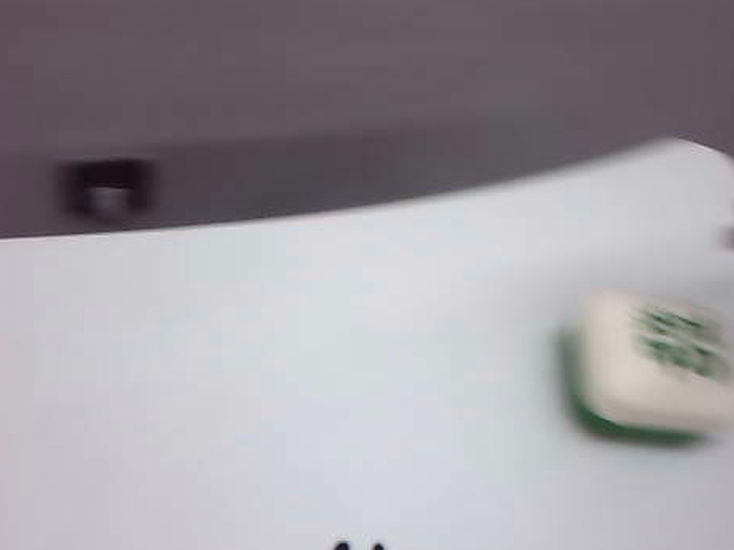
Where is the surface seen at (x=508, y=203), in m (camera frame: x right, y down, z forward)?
(0.112, -0.057, 0.563)

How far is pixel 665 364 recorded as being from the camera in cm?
41.2

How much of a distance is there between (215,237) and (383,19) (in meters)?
0.439

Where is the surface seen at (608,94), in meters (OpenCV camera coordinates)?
(0.359, -0.270, 1.050)

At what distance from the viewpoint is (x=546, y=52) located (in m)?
0.940

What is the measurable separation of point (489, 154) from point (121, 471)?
0.823 metres

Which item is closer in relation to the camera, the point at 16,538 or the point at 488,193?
the point at 16,538

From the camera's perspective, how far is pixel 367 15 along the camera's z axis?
0.802m

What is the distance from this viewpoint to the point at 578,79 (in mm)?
1003

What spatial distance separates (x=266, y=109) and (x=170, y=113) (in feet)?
0.359

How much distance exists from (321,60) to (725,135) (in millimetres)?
793

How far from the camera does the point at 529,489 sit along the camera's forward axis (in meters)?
0.413

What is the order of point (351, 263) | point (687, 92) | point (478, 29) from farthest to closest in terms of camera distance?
point (687, 92), point (478, 29), point (351, 263)

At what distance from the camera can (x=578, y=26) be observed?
0.917m

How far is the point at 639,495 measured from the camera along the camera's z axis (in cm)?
42.5

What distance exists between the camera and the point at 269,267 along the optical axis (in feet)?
1.565

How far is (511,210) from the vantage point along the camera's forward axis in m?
0.559

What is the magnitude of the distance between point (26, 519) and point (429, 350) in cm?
23.7

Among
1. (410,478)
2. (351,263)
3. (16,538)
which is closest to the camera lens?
(16,538)

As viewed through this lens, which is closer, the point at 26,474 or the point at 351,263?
the point at 26,474

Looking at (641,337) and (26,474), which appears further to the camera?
(641,337)

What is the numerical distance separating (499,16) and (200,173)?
416 mm

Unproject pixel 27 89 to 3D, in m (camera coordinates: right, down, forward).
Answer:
(-0.337, -0.185, 0.753)
